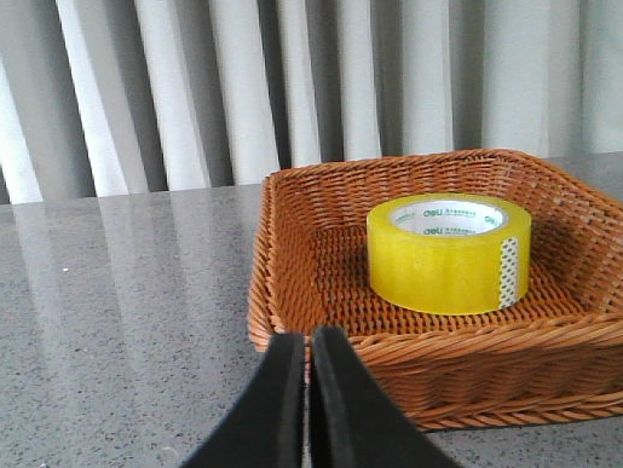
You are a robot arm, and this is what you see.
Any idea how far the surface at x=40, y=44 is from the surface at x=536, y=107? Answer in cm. 63.2 cm.
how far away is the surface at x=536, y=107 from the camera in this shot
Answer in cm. 75.4 cm.
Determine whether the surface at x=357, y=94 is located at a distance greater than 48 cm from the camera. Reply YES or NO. YES.
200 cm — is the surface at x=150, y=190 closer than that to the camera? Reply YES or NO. YES.
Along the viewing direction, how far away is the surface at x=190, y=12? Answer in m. 0.736 m.
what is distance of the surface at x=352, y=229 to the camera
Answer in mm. 560 mm.
